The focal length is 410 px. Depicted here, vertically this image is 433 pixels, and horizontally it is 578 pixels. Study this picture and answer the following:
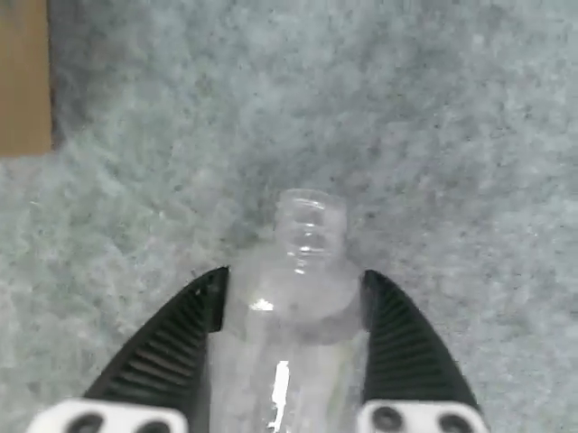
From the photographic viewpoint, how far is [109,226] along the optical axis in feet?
0.462

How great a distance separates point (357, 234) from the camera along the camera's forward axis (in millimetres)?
155

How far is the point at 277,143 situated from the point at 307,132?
0.038 ft

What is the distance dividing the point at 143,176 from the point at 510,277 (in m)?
0.149

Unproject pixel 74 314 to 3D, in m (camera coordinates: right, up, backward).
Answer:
(-0.079, -0.034, -0.145)

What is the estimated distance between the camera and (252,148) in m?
0.144

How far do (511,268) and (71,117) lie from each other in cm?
17.4

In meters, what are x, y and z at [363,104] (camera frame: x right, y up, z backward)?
(0.024, 0.041, -0.147)

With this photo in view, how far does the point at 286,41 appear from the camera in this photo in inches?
5.49

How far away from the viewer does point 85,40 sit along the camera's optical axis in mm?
131

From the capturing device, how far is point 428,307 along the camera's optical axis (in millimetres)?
166

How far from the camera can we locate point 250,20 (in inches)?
5.40

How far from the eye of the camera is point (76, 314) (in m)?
0.145

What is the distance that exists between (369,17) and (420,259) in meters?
0.091

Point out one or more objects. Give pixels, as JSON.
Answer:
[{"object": "clear bottle", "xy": [302, 308]}]
